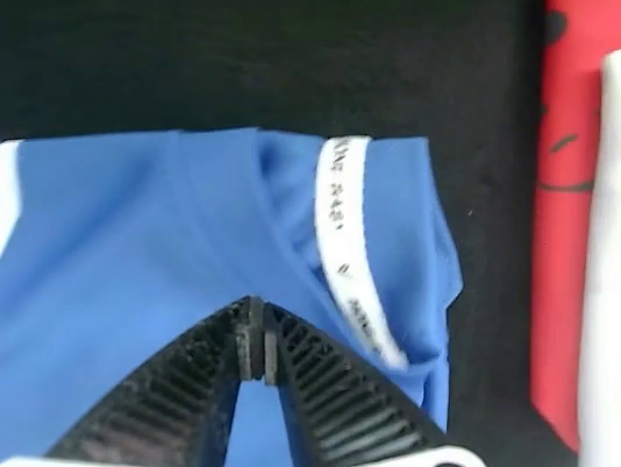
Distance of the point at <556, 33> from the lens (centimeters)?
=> Approx. 16.6 centimeters
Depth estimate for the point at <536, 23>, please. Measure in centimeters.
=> Approx. 16.8 centimeters
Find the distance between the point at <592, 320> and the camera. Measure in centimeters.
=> Approx. 15.2 centimeters
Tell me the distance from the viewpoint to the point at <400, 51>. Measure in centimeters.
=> Approx. 16.6 centimeters
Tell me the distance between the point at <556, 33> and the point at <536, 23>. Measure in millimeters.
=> Approx. 7 millimeters
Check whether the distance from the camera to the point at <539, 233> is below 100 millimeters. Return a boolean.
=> False
